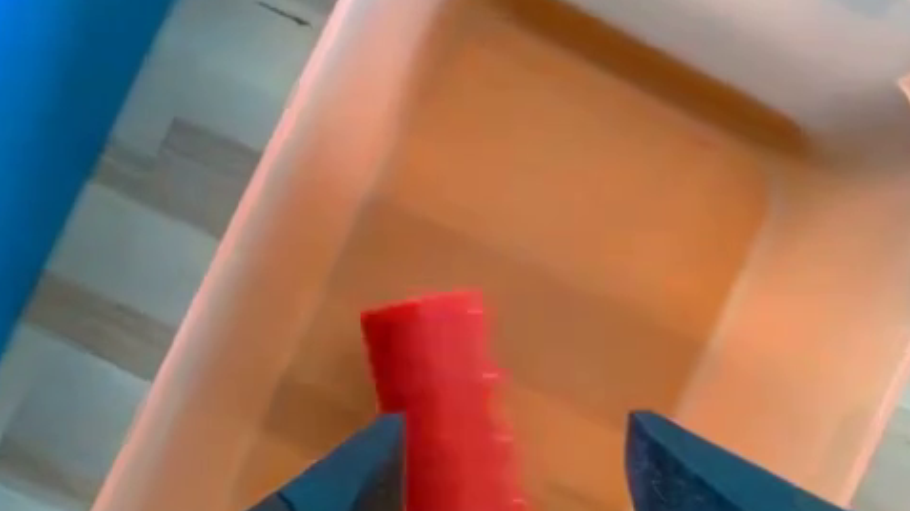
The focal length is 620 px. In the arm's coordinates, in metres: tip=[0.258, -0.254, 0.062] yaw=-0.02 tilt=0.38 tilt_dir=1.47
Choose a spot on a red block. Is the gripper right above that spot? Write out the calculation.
Red block: at (449, 429)
Going straight down, the gripper lands at: (501, 413)
Offset right in the picture ≈ -0.012 m
Offset up in the picture ≈ -0.003 m
Picture right, in the arm's axes = (cos(yaw), sin(yaw)) = (cos(-0.02), sin(-0.02)) = (1.000, -0.020)
Picture up, in the arm's axes = (-sin(yaw), cos(yaw)) = (0.020, 1.000)
Move = offset right × picture right + offset up × picture up = -0.012 × (1.000, -0.020) + (-0.003) × (0.020, 1.000) = (-0.012, -0.003) m
Target = tip + move = (0.258, -0.254) + (-0.012, -0.003) = (0.246, -0.257) m
Distance to move = √((-0.012)² + (-0.003)²) = 0.012 m
Lined up (within 0.02 m)? 0.012 < 0.02, so yes
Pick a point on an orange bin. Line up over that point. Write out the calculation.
Orange bin: at (701, 237)
Going straight down, the gripper lands at: (501, 413)
Offset right in the picture ≈ 0.062 m
Offset up in the picture ≈ 0.048 m
Picture right, in the arm's axes = (cos(yaw), sin(yaw)) = (cos(-0.02), sin(-0.02)) = (1.000, -0.020)
Picture up, in the arm's axes = (-sin(yaw), cos(yaw)) = (0.020, 1.000)
Move = offset right × picture right + offset up × picture up = 0.062 × (1.000, -0.020) + 0.048 × (0.020, 1.000) = (0.063, 0.047) m
Target = tip + move = (0.258, -0.254) + (0.063, 0.047) = (0.321, -0.207) m
Distance to move = √(0.063² + 0.047²) = 0.079 m
Lined up before the move (within 0.02 m)? 0.079 ≥ 0.02, so no
